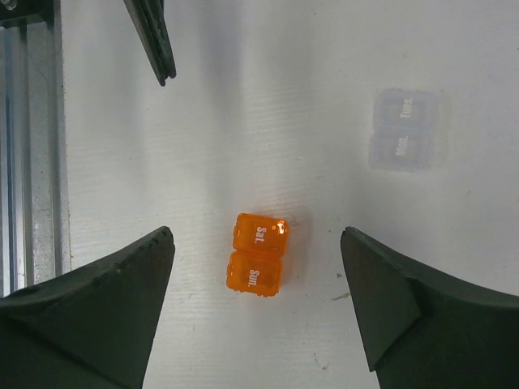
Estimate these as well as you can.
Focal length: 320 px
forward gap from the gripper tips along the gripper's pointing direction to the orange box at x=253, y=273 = 2cm.
